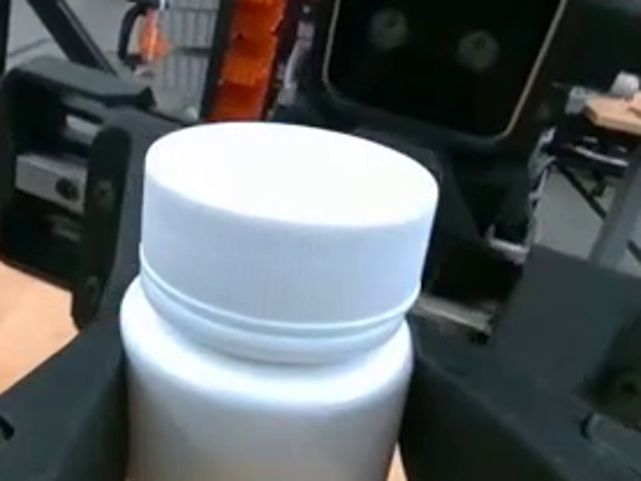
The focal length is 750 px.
range to the surface at 260,253 = 0.079 meters
depth to the surface at 378,204 = 0.084 meters
more remote of the surface at 544,350 and the surface at 408,70 = the surface at 408,70
direct distance the surface at 260,253–the surface at 408,70 = 0.095 meters
